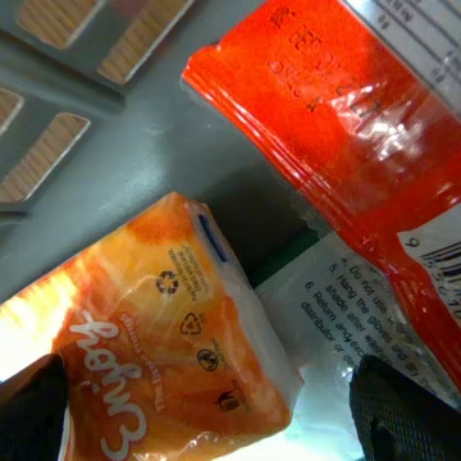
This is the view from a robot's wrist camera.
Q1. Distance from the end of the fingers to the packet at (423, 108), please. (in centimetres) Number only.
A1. 7.1

